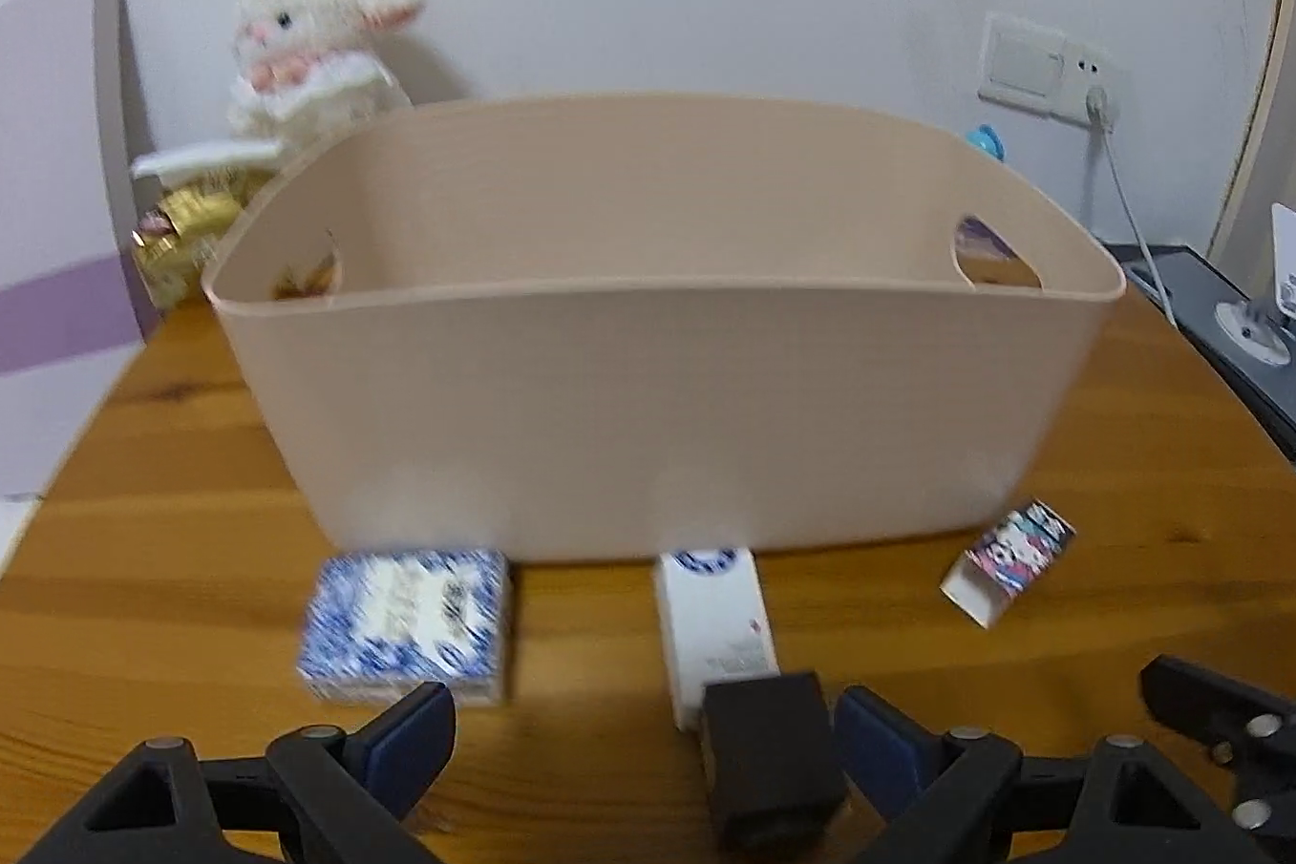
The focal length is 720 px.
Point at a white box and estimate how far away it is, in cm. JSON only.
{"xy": [718, 627], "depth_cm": 22.0}
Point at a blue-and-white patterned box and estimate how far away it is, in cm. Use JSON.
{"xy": [408, 622], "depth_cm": 20.9}
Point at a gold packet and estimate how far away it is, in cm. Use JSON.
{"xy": [188, 226], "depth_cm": 37.1}
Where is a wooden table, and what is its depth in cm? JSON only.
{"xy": [169, 570], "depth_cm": 24.6}
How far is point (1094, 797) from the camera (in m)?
0.073
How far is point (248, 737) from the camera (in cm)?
20.1
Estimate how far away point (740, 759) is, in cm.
17.3
